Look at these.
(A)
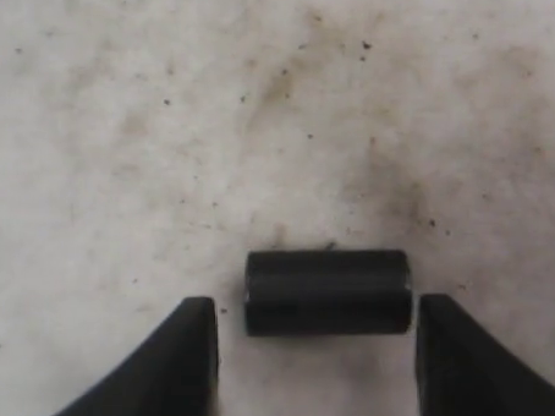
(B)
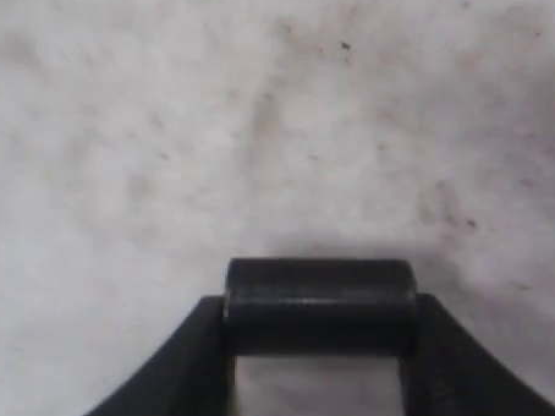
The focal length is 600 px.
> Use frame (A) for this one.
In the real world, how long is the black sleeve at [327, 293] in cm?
3.4 cm.
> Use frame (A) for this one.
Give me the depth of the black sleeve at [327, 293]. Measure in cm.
12.2 cm.
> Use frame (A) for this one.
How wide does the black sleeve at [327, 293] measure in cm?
1.7 cm.
